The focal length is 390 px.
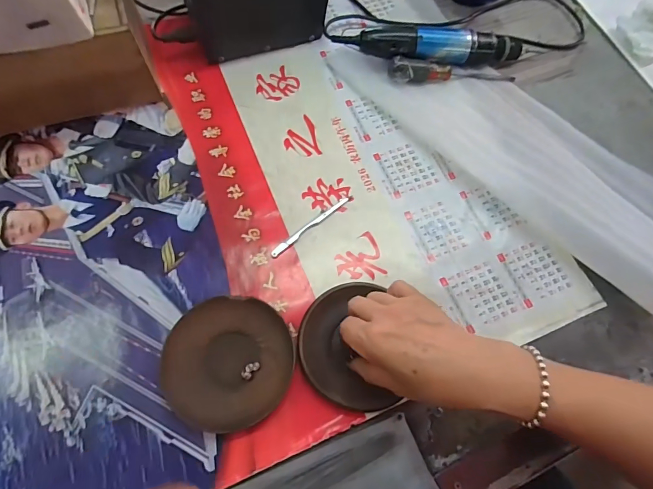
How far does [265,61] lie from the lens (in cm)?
49.1

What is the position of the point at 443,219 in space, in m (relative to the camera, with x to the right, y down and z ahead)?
(0.129, -0.027, 0.427)

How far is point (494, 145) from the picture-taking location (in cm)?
46.0

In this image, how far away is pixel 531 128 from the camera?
47.4 cm

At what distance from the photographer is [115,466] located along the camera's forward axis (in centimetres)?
32.3

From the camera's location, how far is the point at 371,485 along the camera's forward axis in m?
0.319

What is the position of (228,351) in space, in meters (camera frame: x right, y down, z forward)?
(-0.090, 0.098, 0.355)

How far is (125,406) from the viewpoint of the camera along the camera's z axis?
34.2 centimetres

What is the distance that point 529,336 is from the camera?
384 millimetres

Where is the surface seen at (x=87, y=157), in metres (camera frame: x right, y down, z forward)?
(-0.263, -0.095, 0.429)

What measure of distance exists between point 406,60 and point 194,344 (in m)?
0.400

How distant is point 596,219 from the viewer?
0.423 metres

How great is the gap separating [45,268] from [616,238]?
1.909 feet

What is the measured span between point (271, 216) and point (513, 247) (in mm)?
266

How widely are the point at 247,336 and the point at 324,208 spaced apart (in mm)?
157

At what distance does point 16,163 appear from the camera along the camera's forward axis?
419mm

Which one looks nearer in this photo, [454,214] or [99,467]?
[99,467]

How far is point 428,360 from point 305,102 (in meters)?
0.341

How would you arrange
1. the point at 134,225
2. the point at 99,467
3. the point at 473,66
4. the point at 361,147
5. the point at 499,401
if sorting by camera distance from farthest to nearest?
1. the point at 473,66
2. the point at 361,147
3. the point at 134,225
4. the point at 99,467
5. the point at 499,401

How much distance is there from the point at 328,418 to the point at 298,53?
42.9cm

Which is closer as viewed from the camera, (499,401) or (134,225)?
(499,401)

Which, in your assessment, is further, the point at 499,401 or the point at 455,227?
the point at 455,227

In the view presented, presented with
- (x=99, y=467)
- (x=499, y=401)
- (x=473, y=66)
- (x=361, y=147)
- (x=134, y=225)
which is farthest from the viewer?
(x=473, y=66)
